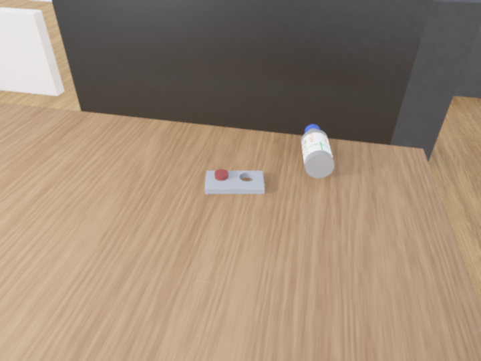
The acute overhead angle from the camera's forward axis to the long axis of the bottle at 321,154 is 3°.
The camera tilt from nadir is 53°.
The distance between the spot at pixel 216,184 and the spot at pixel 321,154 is 19.0 centimetres.
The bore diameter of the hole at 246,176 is 2.7 centimetres.
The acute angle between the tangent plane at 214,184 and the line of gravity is 90°.
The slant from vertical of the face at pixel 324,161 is 0°.
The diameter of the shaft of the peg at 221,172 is 2.5 centimetres.
